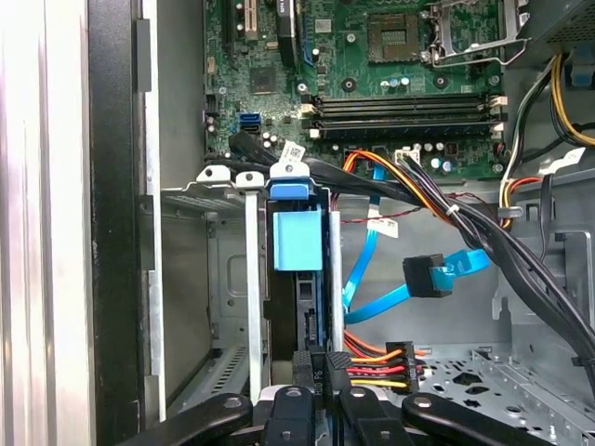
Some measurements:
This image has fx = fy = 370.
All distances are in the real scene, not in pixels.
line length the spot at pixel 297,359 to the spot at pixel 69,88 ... 15 centimeters
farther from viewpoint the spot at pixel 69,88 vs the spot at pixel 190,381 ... the spot at pixel 190,381
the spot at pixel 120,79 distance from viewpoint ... 15 centimeters
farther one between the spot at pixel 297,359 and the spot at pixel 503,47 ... the spot at pixel 503,47
